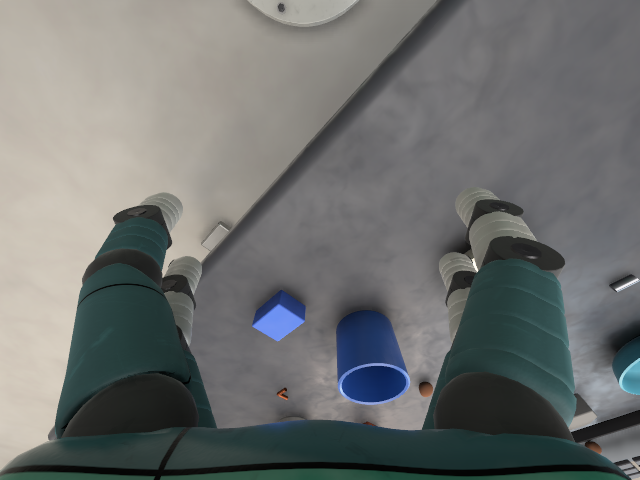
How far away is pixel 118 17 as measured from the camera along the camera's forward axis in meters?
0.75

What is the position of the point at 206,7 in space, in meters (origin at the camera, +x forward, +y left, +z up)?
(0.738, 0.322, 0.659)

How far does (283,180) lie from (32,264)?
5.311 ft

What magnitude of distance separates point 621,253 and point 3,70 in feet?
4.99

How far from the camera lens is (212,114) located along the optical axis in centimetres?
88.0

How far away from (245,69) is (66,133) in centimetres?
68.0

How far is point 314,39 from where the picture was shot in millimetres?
776

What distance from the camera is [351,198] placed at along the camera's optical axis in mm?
247

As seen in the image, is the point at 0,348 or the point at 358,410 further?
the point at 0,348

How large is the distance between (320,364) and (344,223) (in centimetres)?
23.2

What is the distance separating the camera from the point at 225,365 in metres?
0.38

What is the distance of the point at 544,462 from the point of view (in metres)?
0.03

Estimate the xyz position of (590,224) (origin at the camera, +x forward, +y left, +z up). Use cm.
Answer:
(26.1, -27.1, 1.6)

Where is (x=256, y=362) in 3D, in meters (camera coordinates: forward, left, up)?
(0.377, 0.092, -0.177)

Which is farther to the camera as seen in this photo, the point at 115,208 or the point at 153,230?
the point at 115,208

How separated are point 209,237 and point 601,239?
111.7cm

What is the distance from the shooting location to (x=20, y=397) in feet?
5.85

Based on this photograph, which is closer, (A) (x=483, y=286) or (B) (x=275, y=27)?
(A) (x=483, y=286)

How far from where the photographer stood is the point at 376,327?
0.970ft

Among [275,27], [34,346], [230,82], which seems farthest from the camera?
[34,346]

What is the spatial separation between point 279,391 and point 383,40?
945mm

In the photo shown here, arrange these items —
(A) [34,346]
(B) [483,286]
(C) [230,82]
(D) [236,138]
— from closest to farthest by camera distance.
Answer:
(B) [483,286], (C) [230,82], (D) [236,138], (A) [34,346]

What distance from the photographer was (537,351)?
4.6 cm
